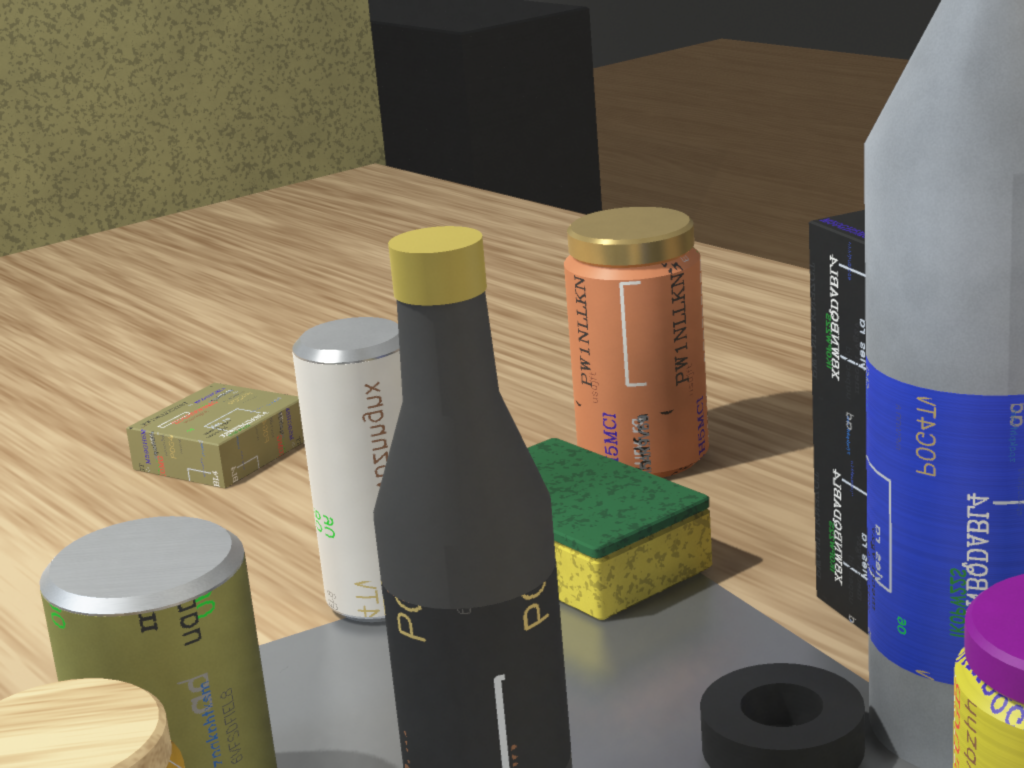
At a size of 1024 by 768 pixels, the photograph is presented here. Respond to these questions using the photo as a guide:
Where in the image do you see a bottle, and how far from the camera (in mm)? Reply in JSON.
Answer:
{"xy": [465, 534], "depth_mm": 550}

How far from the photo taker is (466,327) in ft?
1.779

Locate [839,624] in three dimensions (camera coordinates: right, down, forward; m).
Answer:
(0.145, 0.106, 0.760)

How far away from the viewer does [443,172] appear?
318.4 cm

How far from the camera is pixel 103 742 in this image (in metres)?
0.527

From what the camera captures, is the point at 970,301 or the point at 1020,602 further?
the point at 970,301

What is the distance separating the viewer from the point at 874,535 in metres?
0.644

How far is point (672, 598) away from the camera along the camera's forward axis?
794 mm

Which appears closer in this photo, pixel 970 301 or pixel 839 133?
pixel 970 301

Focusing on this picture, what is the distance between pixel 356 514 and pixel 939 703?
0.892 ft

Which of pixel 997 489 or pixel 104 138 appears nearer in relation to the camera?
pixel 997 489

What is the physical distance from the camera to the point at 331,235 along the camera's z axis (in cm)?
143.6

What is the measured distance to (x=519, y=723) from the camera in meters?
0.577

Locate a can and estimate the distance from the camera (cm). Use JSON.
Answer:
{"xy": [348, 449], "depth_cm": 76.1}

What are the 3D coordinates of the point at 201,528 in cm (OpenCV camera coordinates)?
(-11.6, 5.4, 64.4)

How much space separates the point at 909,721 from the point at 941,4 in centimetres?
26.5

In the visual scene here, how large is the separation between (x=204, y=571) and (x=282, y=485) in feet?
1.131

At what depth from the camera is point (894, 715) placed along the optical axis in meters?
0.656

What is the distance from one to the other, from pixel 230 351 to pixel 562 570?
45.7 cm
